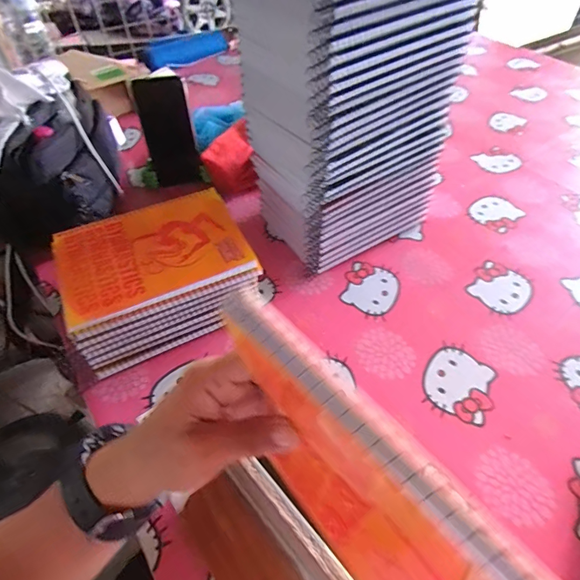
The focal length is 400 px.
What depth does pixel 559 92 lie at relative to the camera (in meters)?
0.871

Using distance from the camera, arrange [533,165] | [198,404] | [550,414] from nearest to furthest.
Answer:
[198,404], [550,414], [533,165]

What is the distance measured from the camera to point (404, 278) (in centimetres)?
53.3

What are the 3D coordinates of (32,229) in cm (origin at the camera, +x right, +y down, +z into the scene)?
(-34.9, -8.1, 54.2)

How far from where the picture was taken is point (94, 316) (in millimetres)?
402

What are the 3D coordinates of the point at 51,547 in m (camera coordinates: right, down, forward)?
(-0.150, 0.162, 0.252)

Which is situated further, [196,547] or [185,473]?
[196,547]

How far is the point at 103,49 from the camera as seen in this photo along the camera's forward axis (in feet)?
3.476

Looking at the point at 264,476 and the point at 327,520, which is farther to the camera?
the point at 264,476

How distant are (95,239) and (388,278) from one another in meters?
0.368

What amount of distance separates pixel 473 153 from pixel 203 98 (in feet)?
1.867

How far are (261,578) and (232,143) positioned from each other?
1.846 ft

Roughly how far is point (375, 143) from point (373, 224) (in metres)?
0.124

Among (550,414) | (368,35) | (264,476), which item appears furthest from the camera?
(550,414)

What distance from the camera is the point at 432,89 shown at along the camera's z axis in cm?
44.1

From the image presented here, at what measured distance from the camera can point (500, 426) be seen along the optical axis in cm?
40.4

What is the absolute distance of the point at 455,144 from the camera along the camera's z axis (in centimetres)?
73.5

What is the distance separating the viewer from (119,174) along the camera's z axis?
0.665m

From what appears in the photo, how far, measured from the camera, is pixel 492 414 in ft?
1.350

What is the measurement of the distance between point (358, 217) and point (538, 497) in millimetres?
344

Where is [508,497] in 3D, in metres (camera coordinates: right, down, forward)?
(0.199, 0.188, 0.364)

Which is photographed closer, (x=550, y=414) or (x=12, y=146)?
(x=550, y=414)

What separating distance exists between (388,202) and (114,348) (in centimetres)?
37.5
